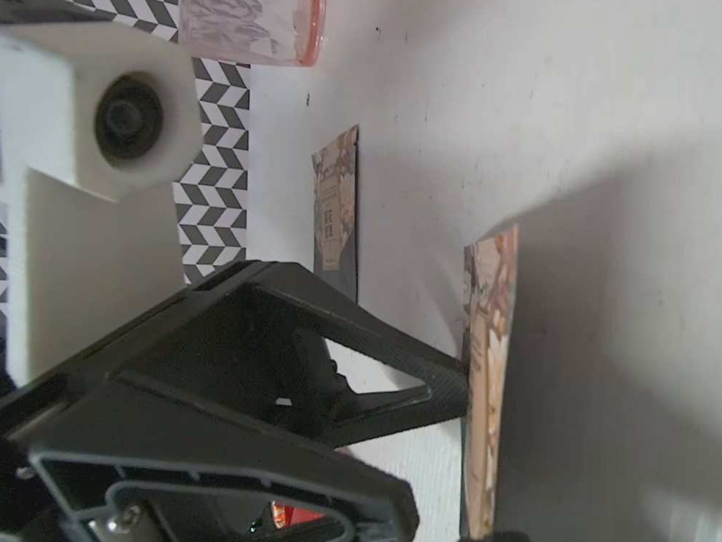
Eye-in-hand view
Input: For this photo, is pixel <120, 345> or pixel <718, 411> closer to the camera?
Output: pixel <718, 411>
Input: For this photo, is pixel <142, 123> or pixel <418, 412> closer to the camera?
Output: pixel <142, 123>
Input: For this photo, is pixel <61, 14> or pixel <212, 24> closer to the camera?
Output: pixel <61, 14>
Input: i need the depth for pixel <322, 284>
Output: approx. 6.6 inches
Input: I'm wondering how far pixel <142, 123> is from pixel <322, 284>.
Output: approx. 2.6 inches
